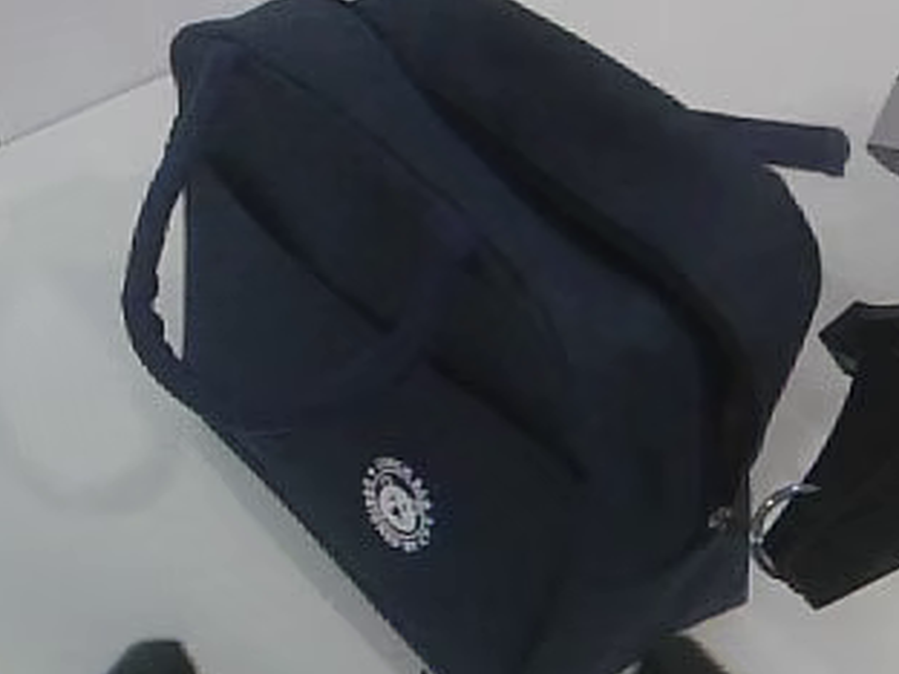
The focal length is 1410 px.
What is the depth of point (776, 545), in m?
0.428
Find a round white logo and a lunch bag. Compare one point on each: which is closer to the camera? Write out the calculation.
Round white logo: pixel (399, 502), depth ≈ 47.5 cm
Lunch bag: pixel (471, 338), depth ≈ 41.3 cm
Compare the depths: 41.3 < 47.5
Answer: lunch bag
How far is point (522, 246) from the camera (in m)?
0.397
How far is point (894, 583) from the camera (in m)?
0.542
